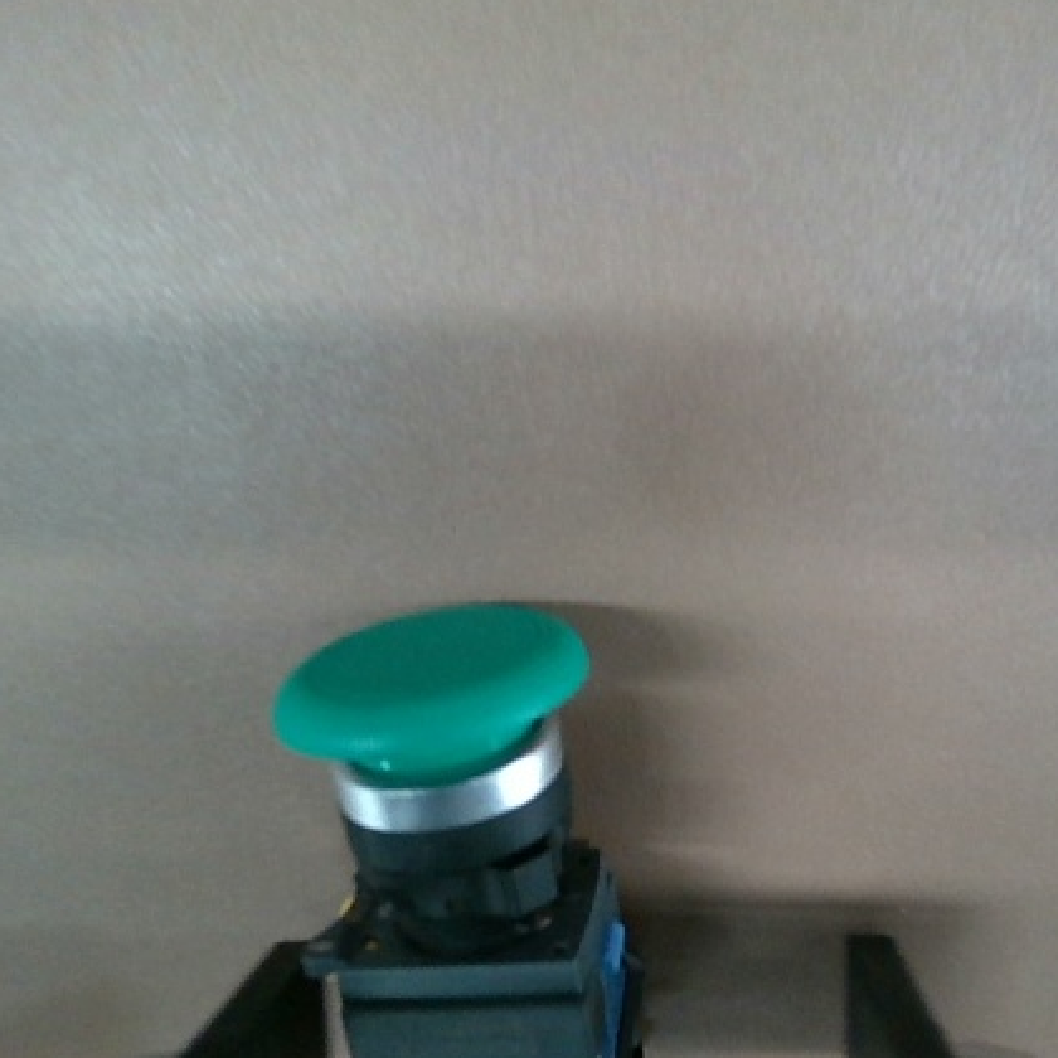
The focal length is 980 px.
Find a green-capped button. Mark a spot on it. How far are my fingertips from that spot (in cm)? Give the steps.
Where the fingertips would meet: pixel (589, 967), depth: about 16.4 cm
Green-capped button: pixel (426, 699), depth: about 11.3 cm
Ahead = object depth - fingertip depth = 11.3 - 16.4 = -5.1 cm
Right of the fingertips: about -1.6 cm
Down from the fingertips: about -5.1 cm
Total distance = sqrt(ahead^2 + right^2 + down^2) = sqrt((-5.1)^2 + (-1.6)^2 + (-5.1)^2) = 7.4 cm
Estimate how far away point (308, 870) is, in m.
0.150
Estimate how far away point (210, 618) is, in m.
0.140
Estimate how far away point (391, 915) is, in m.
0.124
